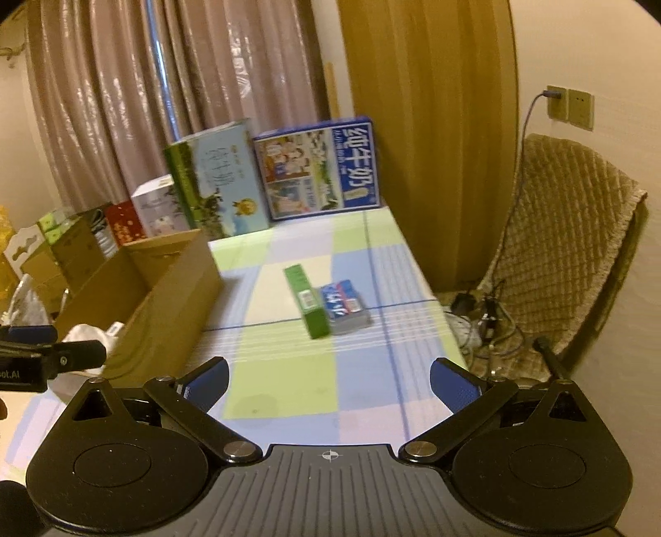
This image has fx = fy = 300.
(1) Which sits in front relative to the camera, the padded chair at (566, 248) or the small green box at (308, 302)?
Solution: small green box
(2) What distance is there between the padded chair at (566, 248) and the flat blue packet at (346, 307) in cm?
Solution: 55.5
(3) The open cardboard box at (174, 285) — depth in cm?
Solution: 42.3
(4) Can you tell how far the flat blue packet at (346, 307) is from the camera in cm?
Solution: 44.8
